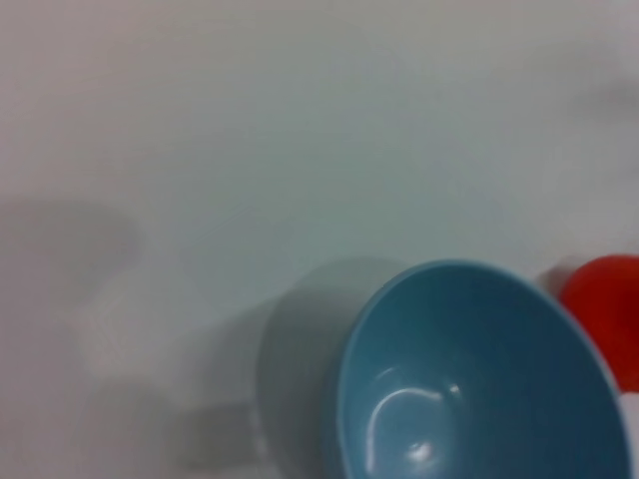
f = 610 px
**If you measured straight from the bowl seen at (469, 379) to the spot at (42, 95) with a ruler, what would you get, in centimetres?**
25.5 centimetres

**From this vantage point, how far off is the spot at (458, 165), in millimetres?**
386 millimetres

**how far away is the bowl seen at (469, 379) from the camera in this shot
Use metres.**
0.306 metres

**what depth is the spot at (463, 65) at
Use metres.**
0.425 metres

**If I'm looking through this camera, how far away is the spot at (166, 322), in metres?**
0.281 metres

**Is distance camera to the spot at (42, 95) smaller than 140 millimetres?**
no

